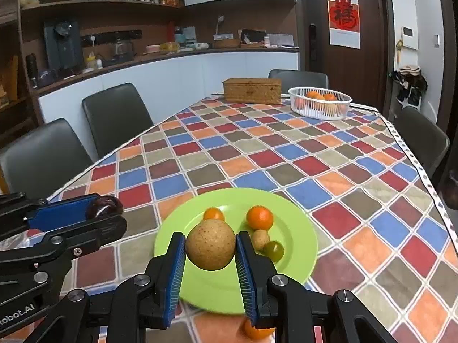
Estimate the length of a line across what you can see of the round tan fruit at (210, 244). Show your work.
Real span ≈ 2.7 cm
Endpoints: (210, 219), (210, 270)
Span in the image = 270 − 219 = 51 px
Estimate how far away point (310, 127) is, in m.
0.64
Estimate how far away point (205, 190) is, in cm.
41.9
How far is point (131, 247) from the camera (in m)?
0.31
